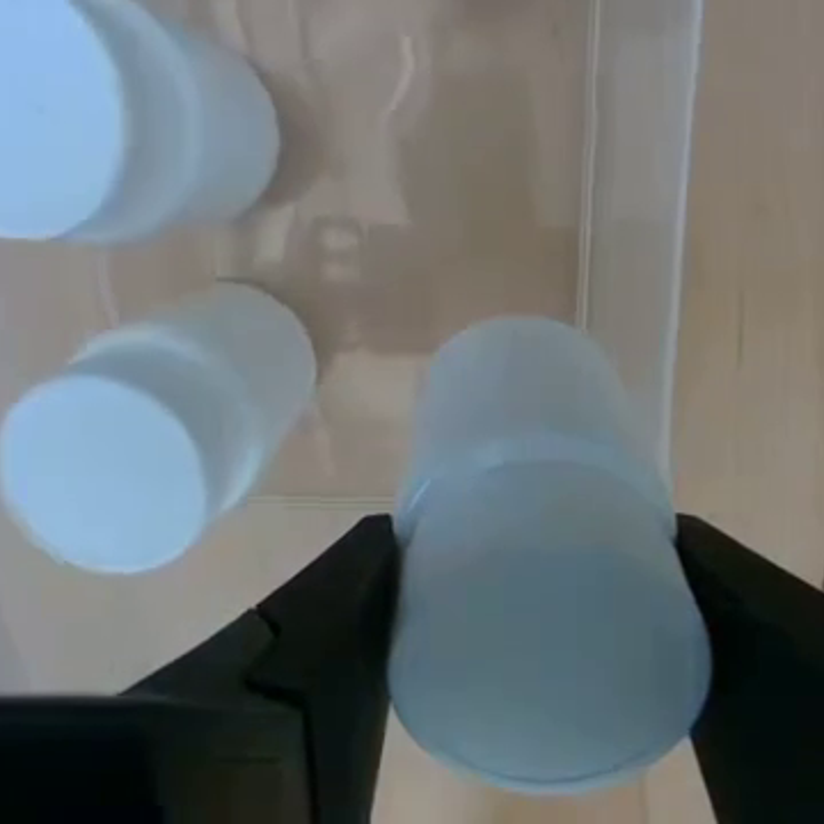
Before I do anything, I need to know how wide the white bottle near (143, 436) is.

3.7 cm.

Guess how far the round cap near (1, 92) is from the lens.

9.4 cm.

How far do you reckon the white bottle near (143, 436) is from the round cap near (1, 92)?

4.9 cm.

